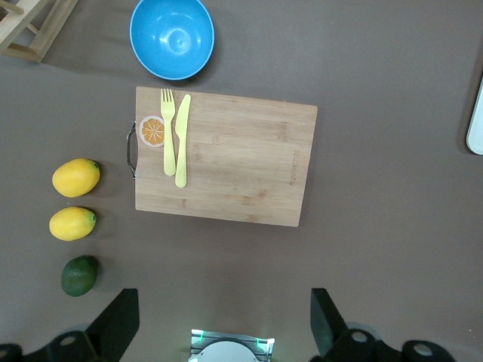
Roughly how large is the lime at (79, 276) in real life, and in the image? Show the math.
Real size ≈ 7.7 cm
Edge pixels: (79, 256), (79, 296)
Size in pixels = 296 − 256 = 40 px
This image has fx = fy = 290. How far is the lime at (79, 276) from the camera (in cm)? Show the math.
Distance from the camera = focal length × real size / size in pixels = 290 × 7.7 / 40 = 55.8 cm
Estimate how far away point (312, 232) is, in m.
0.601
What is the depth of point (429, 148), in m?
0.555
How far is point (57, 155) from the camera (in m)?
0.560
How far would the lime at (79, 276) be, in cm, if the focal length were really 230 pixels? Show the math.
Distance from the camera = focal length × real size / size in pixels = 230 × 7.7 / 40 = 44.3 cm
